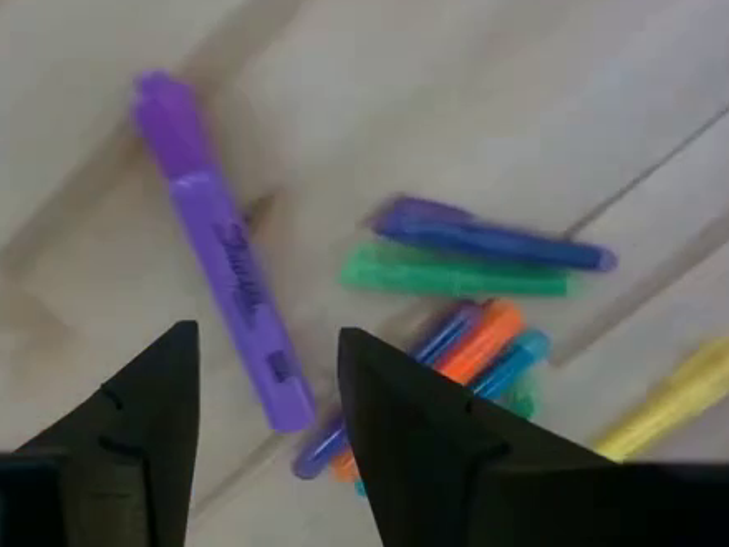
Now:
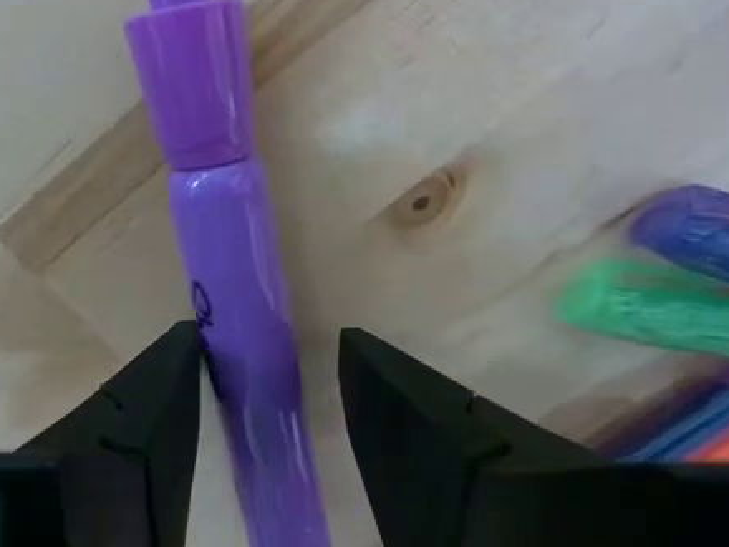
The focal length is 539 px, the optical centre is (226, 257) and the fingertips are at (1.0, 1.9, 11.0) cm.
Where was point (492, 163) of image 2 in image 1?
[289, 195]
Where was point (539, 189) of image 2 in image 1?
[318, 207]
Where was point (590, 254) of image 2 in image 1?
[355, 242]
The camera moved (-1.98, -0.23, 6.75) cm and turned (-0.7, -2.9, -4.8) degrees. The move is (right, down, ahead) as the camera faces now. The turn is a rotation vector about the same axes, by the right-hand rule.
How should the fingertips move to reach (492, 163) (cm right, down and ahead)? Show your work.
Match in image 1: (289, 195)
Lens distortion: small
Corrected for the turn = (289, 195) rotated by (0.7, 2.9, 4.8) degrees = (322, 195)
Shift in x = 322 − 492 = -170 px
Pixels from centre = 322 − 226 = 96 px
Depth = (focal length × move right − pixels from centre × move ahead) ÷ shift = (539 × (-1.98) − 96 × 6.75) ÷ (-170) = (-1067.22 − 648) ÷ (-170) = -1715.22 ÷ (-170) = 10.1 cm
Right of the camera = (x − centre x) × depth ÷ focal length = (492 − 226) × 10.1 ÷ 539 = 5.0 cm
Down from the camera = (y − centre y) × depth ÷ focal length = (163 − 257) × 10.1 ÷ 539 = -1.8 cm
From the fingertips = (right, down, depth) − fingertips = (5.0, -1.8, 10.1) − (1.0, 1.9, 11.0) = (4.0, -3.7, -0.9) cm
Would the fingertips close on that exact spot? no
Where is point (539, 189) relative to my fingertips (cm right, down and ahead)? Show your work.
Match in image 1: (318, 207)
Lens distortion: small
Corrected for the turn = (318, 207) rotated by (0.7, 2.9, 4.8) degrees = (351, 209)
Shift in x = 351 − 539 = -188 px
Pixels from centre = 351 − 226 = 125 px
Depth = (focal length × move right − pixels from centre × move ahead) ÷ shift = (539 × (-1.98) − 125 × 6.75) ÷ (-188) = (-1067.22 − 843.75) ÷ (-188) = -1910.97 ÷ (-188) = 10.2 cm
Right of the camera = (x − centre x) × depth ÷ focal length = (539 − 226) × 10.2 ÷ 539 = 5.9 cm
Down from the camera = (y − centre y) × depth ÷ focal length = (189 − 257) × 10.2 ÷ 539 = -1.3 cm
From the fingertips = (right, down, depth) − fingertips = (5.9, -1.3, 10.2) − (1.0, 1.9, 11.0) = (4.9, -3.2, -0.8) cm
Would the fingertips close on that exact spot? no
